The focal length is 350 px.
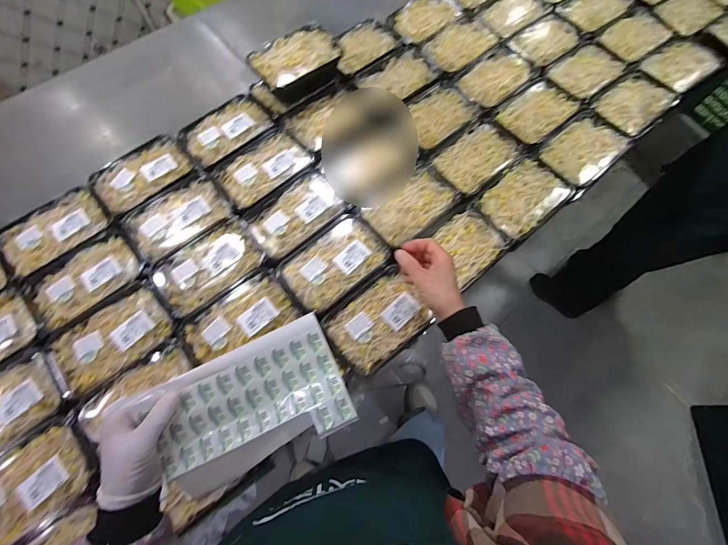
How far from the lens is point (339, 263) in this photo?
612 millimetres

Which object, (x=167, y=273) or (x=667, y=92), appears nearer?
(x=167, y=273)

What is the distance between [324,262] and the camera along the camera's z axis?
61.1 centimetres

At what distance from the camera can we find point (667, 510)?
1.342 meters

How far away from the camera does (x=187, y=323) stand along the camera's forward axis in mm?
580

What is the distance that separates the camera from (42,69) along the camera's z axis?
173.8 centimetres

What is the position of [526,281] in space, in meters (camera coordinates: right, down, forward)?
(0.740, 0.039, 1.595)

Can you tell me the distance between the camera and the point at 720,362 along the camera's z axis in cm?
142.2

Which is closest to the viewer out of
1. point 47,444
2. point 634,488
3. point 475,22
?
point 47,444

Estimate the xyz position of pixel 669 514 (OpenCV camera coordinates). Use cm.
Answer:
(116.7, 92.4, 133.5)

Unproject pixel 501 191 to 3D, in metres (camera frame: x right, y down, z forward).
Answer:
(0.266, -0.157, 0.676)

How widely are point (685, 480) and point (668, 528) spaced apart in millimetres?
188

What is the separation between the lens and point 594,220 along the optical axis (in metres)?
1.714

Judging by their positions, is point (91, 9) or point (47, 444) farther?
point (91, 9)

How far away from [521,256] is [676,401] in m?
0.840

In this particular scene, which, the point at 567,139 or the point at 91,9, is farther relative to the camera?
the point at 91,9

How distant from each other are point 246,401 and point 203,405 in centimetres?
4.4

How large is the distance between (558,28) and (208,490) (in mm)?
1168

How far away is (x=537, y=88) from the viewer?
2.557ft

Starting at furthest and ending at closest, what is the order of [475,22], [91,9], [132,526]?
[91,9] → [475,22] → [132,526]

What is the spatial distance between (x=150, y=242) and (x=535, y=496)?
67.3 centimetres

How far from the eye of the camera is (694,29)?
856mm

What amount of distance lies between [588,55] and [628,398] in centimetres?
137.1
